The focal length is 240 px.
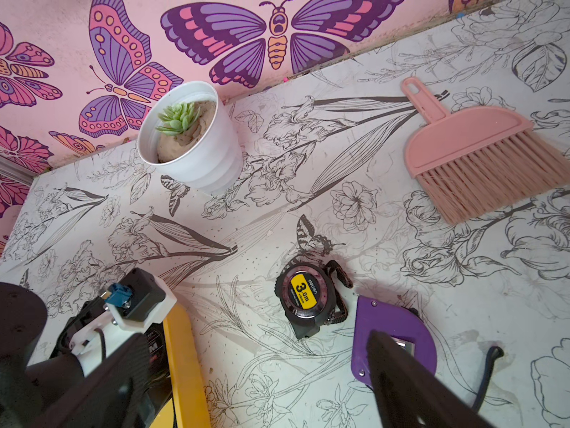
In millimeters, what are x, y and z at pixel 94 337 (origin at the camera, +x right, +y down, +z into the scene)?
(-163, 99, 190)

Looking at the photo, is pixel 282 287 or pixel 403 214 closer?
pixel 282 287

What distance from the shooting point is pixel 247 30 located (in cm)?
38.7

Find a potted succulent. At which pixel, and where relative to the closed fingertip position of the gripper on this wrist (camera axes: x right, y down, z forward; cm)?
(186, 130), offset (-12.1, -15.2, 20.8)

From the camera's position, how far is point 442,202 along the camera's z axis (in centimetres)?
27.8

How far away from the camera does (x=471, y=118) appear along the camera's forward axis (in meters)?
0.303

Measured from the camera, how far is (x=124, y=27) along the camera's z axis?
36.0cm

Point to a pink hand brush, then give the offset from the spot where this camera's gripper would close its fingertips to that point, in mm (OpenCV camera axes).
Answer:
(476, 156), offset (216, -108, 191)

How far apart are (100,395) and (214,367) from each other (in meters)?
0.257

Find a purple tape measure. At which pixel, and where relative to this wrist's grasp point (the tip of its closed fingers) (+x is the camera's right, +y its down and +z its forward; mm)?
(384, 318), offset (101, 40, 140)

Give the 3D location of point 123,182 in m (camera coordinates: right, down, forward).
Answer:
(-0.340, -0.061, 0.468)

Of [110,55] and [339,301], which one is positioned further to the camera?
[110,55]

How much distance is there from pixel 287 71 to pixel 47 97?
504 mm

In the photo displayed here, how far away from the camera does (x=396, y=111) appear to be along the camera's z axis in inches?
13.47

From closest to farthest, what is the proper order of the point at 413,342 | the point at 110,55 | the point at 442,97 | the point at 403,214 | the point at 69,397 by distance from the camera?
the point at 69,397
the point at 413,342
the point at 403,214
the point at 442,97
the point at 110,55

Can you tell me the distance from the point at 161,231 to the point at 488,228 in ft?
1.414

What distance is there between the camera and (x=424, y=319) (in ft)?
0.826

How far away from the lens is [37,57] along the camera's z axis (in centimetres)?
37.8

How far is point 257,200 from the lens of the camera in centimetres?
35.7

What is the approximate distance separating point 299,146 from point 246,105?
0.148m
